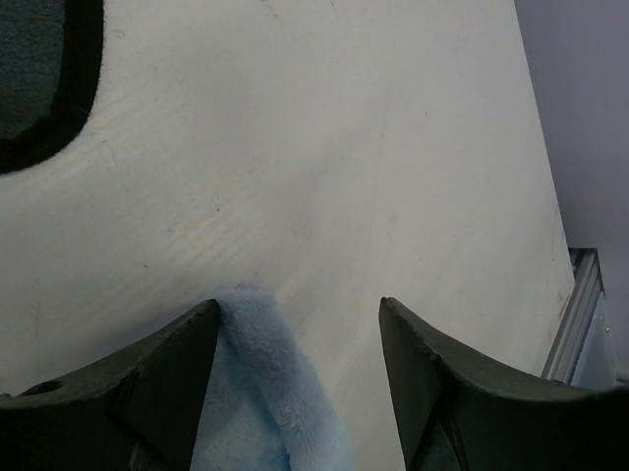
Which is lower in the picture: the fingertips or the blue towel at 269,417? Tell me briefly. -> In the picture, the blue towel at 269,417 appears lower than the fingertips.
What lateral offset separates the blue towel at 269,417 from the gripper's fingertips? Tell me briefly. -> From here, 1.4 centimeters to the left.
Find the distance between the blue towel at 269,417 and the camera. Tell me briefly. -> Estimated at 16.7 centimeters.
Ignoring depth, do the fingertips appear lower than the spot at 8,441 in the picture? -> No.
